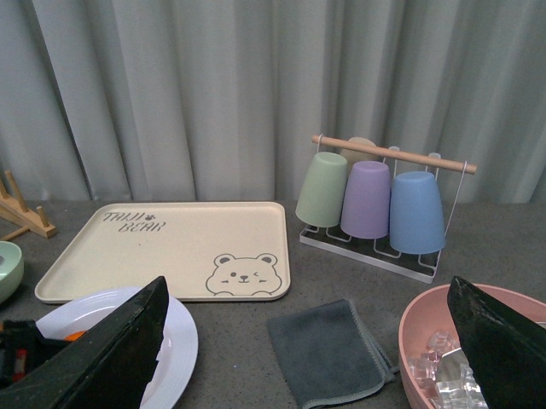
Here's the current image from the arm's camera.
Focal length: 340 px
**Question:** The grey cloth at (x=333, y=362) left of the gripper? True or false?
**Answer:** False.

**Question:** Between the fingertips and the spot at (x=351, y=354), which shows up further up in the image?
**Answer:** In the image, the fingertips appear further up.

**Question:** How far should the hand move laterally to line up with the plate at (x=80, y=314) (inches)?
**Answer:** Close to 10.1in left.

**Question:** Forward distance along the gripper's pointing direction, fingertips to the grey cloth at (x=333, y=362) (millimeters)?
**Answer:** Roughly 179mm.

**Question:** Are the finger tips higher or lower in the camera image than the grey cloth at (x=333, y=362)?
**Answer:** In the camera image, the finger tips appear higher than the grey cloth at (x=333, y=362).

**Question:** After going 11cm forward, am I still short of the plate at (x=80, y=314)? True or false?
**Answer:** True.

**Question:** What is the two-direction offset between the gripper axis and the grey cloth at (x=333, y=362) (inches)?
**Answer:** You'd move 2.4in right and 11.3in down.

